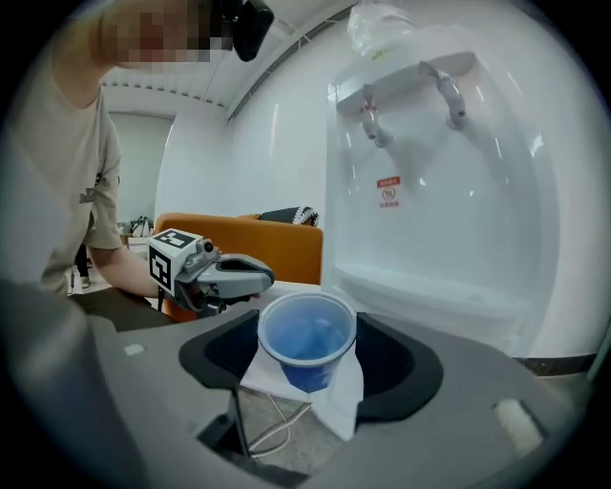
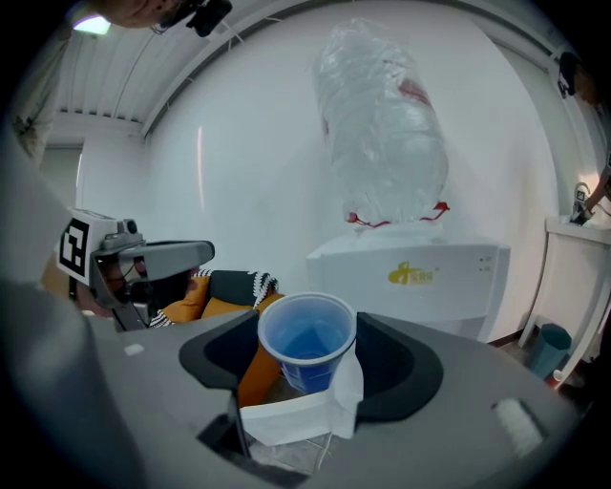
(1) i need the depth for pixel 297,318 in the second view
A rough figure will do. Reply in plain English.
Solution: Estimated at 10 cm.
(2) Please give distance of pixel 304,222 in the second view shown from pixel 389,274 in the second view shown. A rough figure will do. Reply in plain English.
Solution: Close to 51 cm.
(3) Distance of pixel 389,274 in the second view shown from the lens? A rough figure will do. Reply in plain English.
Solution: That's 16 cm.
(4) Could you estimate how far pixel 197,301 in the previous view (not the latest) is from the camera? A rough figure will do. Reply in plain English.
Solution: About 17 cm.
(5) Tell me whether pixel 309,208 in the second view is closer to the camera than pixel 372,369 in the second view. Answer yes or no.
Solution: No.
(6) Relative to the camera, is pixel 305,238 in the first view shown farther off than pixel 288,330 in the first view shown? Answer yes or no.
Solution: Yes.
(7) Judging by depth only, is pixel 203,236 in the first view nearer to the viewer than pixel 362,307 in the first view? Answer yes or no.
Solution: No.
